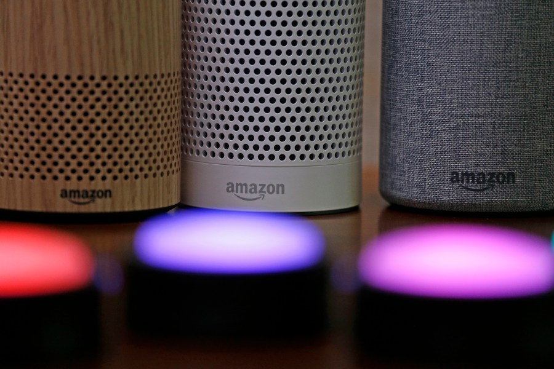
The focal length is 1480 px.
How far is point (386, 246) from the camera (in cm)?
62.6
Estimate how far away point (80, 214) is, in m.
0.632
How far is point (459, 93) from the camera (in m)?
0.645
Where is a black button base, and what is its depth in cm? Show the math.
Location: (227, 302)
Endpoints: (129, 302), (325, 304)
Apparent size = sqrt((325 - 129)**2 + (304 - 302)**2) = 196 px
Physical size ~ 7.6 cm
Depth = focal length * physical size / apparent size = 1480 * 7.6 / 196 = 57.4 cm
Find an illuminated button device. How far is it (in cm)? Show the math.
Location: (228, 275)
Endpoints: (130, 275), (325, 277)
Apparent size = sqrt((325 - 130)**2 + (277 - 275)**2) = 195 px
Physical size ~ 7.7 cm
Depth = focal length * physical size / apparent size = 1480 * 7.7 / 195 = 58.4 cm
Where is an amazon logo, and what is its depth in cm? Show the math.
Location: (481, 179)
Endpoints: (450, 180), (515, 179)
Apparent size = sqrt((515 - 450)**2 + (180 - 179)**2) = 65 px
Physical size ~ 2.9 cm
Depth = focal length * physical size / apparent size = 1480 * 2.9 / 65 = 66.0 cm
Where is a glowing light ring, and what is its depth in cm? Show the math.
Location: (229, 242)
Endpoints: (135, 242), (323, 243)
Apparent size = sqrt((323 - 135)**2 + (243 - 242)**2) = 188 px
Physical size ~ 7.9 cm
Depth = focal length * physical size / apparent size = 1480 * 7.9 / 188 = 62.2 cm
